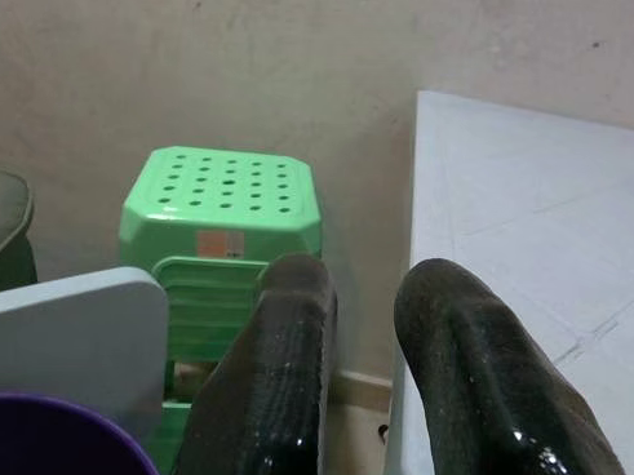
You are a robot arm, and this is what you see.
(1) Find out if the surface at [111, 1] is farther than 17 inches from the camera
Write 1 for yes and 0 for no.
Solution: 1
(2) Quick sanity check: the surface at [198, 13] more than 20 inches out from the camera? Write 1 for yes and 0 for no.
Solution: 1
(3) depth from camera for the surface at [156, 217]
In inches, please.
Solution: roughly 26.9 inches
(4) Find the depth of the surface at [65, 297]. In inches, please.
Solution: roughly 17.3 inches
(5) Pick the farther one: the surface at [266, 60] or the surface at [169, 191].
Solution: the surface at [266, 60]
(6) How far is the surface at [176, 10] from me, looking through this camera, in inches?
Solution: roughly 35.1 inches
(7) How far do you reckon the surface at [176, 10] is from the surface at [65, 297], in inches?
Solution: roughly 24.7 inches
